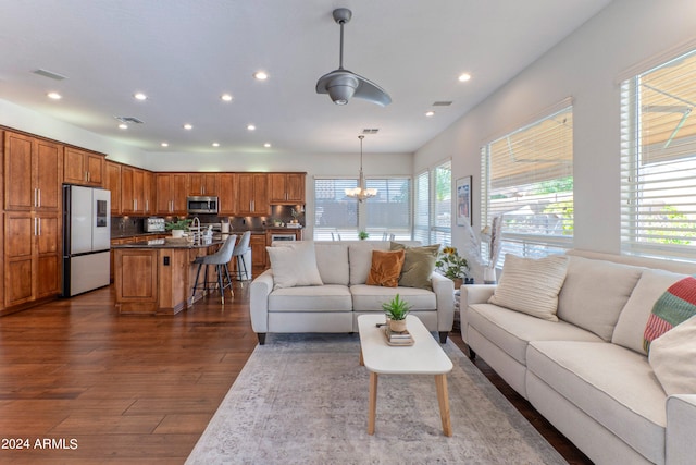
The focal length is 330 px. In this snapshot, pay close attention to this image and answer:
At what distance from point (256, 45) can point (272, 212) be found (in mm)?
5267

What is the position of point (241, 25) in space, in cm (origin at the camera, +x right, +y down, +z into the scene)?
(-88, -171, 271)

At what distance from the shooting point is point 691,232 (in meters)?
1.99

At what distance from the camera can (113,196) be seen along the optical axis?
623 cm

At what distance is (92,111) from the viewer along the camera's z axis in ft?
15.8

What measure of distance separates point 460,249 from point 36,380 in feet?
16.4

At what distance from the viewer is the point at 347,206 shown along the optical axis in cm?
805

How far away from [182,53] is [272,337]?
9.57 feet

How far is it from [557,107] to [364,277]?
2.51 metres

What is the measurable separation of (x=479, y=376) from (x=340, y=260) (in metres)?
1.84

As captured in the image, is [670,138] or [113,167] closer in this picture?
[670,138]

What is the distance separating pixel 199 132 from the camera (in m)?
6.02

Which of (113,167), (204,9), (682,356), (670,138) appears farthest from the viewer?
(113,167)

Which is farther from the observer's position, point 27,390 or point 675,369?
point 27,390

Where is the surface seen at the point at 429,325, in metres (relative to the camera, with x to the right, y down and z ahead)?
(0.78, 0.89, 3.16)

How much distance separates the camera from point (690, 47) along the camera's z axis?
6.41ft

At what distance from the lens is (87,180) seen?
5.38 meters

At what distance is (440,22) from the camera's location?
8.73ft

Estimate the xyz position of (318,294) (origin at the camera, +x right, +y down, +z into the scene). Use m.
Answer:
(-0.29, 0.60, 3.18)

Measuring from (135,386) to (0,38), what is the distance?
3.20 m

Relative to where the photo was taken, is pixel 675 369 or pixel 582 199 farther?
pixel 582 199

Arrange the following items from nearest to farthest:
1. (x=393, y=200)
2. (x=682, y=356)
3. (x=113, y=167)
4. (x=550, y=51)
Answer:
1. (x=682, y=356)
2. (x=550, y=51)
3. (x=113, y=167)
4. (x=393, y=200)

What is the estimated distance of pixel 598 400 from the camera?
1.40 metres
